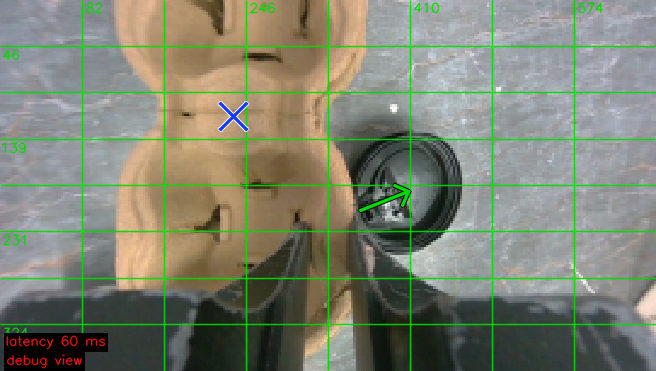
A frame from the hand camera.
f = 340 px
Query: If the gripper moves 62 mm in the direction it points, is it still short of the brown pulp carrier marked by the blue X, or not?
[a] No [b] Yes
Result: a
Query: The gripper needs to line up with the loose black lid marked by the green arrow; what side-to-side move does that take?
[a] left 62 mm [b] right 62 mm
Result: b
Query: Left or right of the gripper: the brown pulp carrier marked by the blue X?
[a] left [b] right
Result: a
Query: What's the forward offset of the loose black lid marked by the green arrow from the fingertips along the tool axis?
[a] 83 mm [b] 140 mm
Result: a
